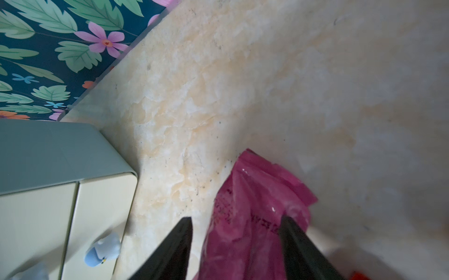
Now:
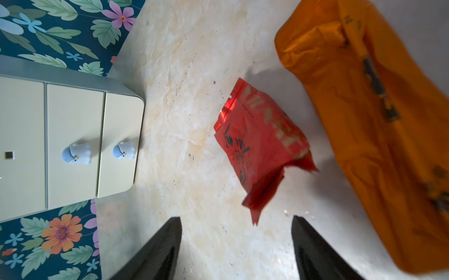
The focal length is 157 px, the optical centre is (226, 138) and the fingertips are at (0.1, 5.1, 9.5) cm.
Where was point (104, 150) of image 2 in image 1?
[70, 259]
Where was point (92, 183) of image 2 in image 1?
out of view
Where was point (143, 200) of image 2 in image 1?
out of view
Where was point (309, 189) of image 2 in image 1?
out of view
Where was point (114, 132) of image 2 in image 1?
[88, 230]
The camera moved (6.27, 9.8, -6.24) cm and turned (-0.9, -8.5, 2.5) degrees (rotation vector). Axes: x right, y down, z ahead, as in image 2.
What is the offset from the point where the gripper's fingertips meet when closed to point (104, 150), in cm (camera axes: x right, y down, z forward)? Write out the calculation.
Match in image 1: (70, 259)
Lens distortion: small
With the camera's turn undone = (70, 259) rotated by (0.9, 8.5, -2.5) degrees = (116, 247)
Shift in y = 247 − 150 = 97 px
Pixels from centre = 247 − 138 = 109 px
Depth = (focal length × move down − pixels from centre × move ahead) ÷ shift = (157 × 9.8 − 109 × (-6.24)) ÷ 97 = (1538.6 − (-680.16)) ÷ 97 = 2218.76 ÷ 97 = 22.9 cm
Right of the camera = (x − centre x) × depth ÷ focal length = (104 − 226) × 22.9 ÷ 157 = -17.8 cm
Down from the camera = (y − centre y) × depth ÷ focal length = (150 − 138) × 22.9 ÷ 157 = 1.8 cm
From the fingertips = (right, down, depth) − fingertips = (-17.8, 1.8, 22.9) − (0.1, 5.1, 9.5) = (-17.9, -3.3, 13.4) cm
Would closing now pinch that exact spot? no
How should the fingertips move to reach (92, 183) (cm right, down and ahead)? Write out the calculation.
Match in image 1: out of view, so can't triangulate
Depth by eye ≈ 24.5 cm
Right of the camera ≈ -21.1 cm
Down from the camera ≈ 6.6 cm
From the fingertips = (right, down, depth) − fingertips = (-21.1, 6.6, 24.5) − (0.1, 5.1, 9.5) = (-21.2, 1.5, 15.0) cm
Would closing now pinch that exact spot? no
